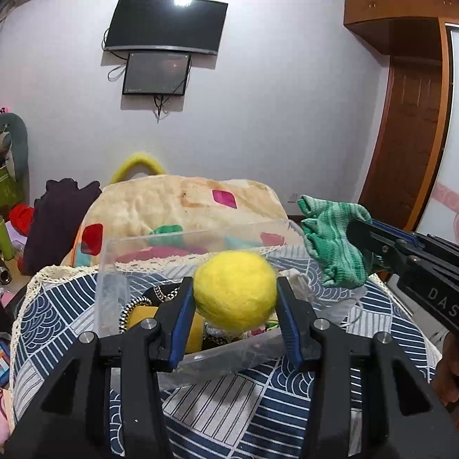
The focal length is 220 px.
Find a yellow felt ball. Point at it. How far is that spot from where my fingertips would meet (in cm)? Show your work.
Where the fingertips would meet: at (235, 284), depth ~ 13.1 cm
Yellow felt ball: at (234, 286), depth ~ 10.4 cm
Ahead = object depth - fingertip depth = 10.4 - 13.1 = -2.7 cm
Right of the fingertips ~ 0.0 cm
Down from the fingertips ~ -0.6 cm
Straight-line distance = sqrt(ahead**2 + right**2 + down**2) = sqrt((-2.7)**2 + 0.0**2 + (-0.6)**2) = 2.8 cm
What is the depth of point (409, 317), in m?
0.238
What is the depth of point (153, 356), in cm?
6.3
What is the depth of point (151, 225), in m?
0.572
